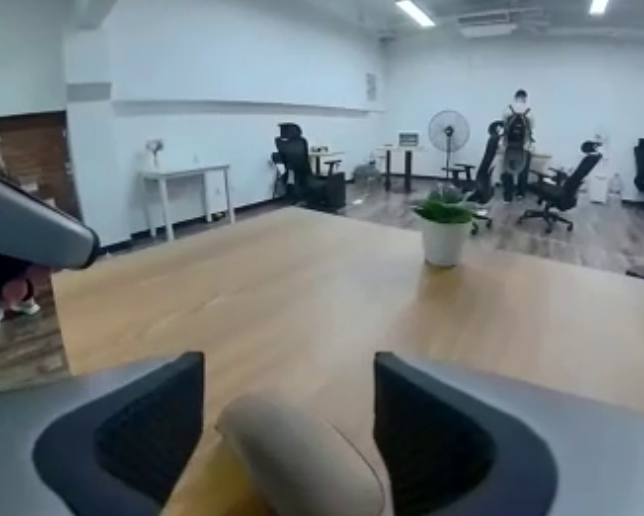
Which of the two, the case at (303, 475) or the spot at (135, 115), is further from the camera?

The spot at (135, 115) is more distant.

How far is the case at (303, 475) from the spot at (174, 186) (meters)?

~3.23 m

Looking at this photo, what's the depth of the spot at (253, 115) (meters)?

3.36 m, roughly.

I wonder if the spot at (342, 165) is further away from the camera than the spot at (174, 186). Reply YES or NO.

YES

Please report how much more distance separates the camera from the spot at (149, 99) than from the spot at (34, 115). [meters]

My estimate is 0.67 m.

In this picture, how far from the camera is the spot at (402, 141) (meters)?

The camera is 4.46 m from the spot at (402, 141).

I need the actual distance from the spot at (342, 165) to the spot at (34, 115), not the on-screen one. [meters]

Approximately 4.39 m.

